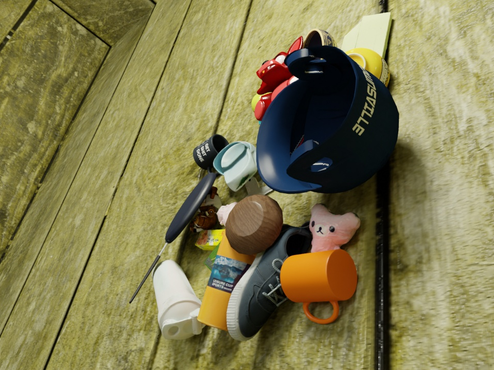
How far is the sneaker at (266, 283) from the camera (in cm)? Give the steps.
Opposite edges: (308, 227), (230, 335)
Real size parallel to the image plane ≈ 23.1 cm
Size in pixels = √((308 - 230)² + (335 - 227)²) = 133 px
Focal length ≈ 470 px
Distance = focal length · real size / size in pixels = 470 · 23.1 / 133 = 81.6 cm
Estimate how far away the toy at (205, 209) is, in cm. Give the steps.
Opposite edges: (217, 188), (193, 232)
Real size parallel to the image plane ≈ 12.1 cm
Size in pixels = √((217 - 193)² + (232 - 188)²) = 50 px
Distance = focal length · real size / size in pixels = 470 · 12.1 / 50 = 113.7 cm
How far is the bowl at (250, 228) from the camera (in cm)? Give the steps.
Opposite edges: (253, 194), (253, 254)
Real size parallel to the image plane ≈ 10.7 cm
Size in pixels = 254 - 194 = 60 px
Distance = focal length · real size / size in pixels = 470 · 10.7 / 60 = 83.8 cm
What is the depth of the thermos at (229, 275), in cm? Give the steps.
Opposite edges: (224, 231), (226, 330)
Real size parallel to the image plane ≈ 18.7 cm
Size in pixels = √((226 - 224)² + (330 - 231)²) = 99 px
Distance = focal length · real size / size in pixels = 470 · 18.7 / 99 = 88.8 cm
